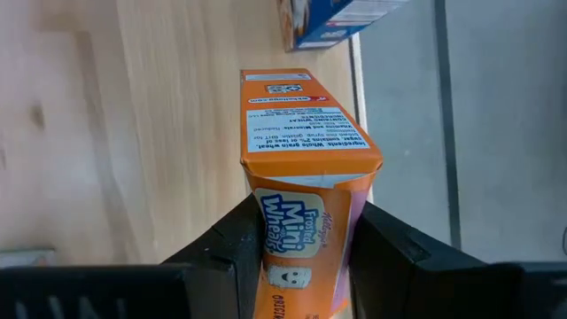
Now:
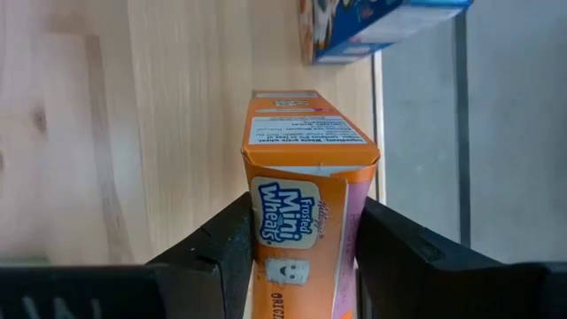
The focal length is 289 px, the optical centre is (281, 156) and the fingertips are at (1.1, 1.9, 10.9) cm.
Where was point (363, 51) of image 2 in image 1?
[340, 35]
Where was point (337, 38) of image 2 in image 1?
[314, 23]
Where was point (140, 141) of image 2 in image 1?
[137, 133]
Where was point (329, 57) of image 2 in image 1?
[308, 42]
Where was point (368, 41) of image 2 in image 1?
[342, 24]
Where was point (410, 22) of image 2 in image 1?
[379, 4]
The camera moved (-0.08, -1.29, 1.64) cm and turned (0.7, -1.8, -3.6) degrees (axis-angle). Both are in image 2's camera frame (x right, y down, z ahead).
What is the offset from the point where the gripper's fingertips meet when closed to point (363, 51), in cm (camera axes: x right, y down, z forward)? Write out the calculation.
Same point in image 1: (340, 35)
Lens distortion: small
Without the rotation = (340, 35) rotated by (-0.7, 1.8, 3.6) degrees = (357, 42)
Shift in y = 42 − 51 = -9 px, too small to triangulate
Depth by eye ≈ 20.6 cm
Right of the camera = (x − centre x) × depth ÷ focal length = (363 − 281) × 20.6 ÷ 289 = 5.8 cm
Down from the camera = (y − centre y) × depth ÷ focal length = (51 − 156) × 20.6 ÷ 289 = -7.5 cm
From the fingertips = (right, down, depth) − fingertips = (5.8, -7.5, 20.6) − (1.1, 1.9, 10.9) = (4.7, -9.4, 9.7) cm
Between the fingers? no
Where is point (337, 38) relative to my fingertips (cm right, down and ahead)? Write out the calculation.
Same point in image 1: (314, 23)
Lens distortion: small
Without the rotation = (314, 23) rotated by (-0.7, 1.8, 3.6) degrees = (331, 29)
Shift in y = 29 − 38 = -9 px, too small to triangulate
Depth by eye ≈ 18.2 cm
Right of the camera = (x − centre x) × depth ÷ focal length = (337 − 281) × 18.2 ÷ 289 = 3.5 cm
Down from the camera = (y − centre y) × depth ÷ focal length = (38 − 156) × 18.2 ÷ 289 = -7.4 cm
From the fingertips = (right, down, depth) − fingertips = (3.5, -7.4, 18.2) − (1.1, 1.9, 10.9) = (2.4, -9.3, 7.3) cm
Between the fingers? no
